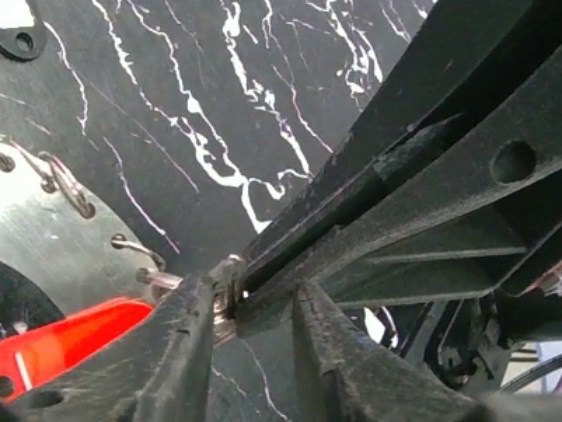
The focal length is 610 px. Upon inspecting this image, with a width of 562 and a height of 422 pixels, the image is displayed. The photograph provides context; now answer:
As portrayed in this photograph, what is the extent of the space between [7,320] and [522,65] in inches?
6.41

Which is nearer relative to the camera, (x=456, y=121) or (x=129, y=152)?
(x=456, y=121)

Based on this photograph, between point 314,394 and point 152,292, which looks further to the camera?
point 152,292

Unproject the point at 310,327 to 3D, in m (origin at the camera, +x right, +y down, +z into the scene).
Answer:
(0.005, 0.021, 0.109)

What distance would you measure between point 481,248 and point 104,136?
14.4 cm

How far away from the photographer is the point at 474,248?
159 millimetres

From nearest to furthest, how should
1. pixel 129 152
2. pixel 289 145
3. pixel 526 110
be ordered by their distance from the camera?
1. pixel 526 110
2. pixel 129 152
3. pixel 289 145

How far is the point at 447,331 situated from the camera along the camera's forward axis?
381mm

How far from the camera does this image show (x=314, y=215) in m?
0.149

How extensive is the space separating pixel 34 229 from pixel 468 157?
0.105 meters

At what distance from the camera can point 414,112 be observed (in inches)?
5.51

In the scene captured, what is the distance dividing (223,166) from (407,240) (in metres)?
0.134

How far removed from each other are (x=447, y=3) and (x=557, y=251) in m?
0.072

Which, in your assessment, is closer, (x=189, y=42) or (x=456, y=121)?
(x=456, y=121)

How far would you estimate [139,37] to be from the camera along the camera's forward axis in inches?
10.00

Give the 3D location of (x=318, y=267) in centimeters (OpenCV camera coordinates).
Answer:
(0.9, 1.4, 14.7)

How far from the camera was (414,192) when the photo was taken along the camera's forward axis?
13.8 centimetres

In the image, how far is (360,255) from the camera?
0.491ft

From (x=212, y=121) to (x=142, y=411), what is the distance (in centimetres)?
21.4

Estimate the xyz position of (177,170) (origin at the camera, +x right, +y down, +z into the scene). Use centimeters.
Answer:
(-4.4, -1.7, 25.3)

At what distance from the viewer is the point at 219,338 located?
0.532 feet

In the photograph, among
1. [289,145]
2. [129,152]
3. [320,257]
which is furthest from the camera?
[289,145]

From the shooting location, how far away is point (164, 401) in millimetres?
81
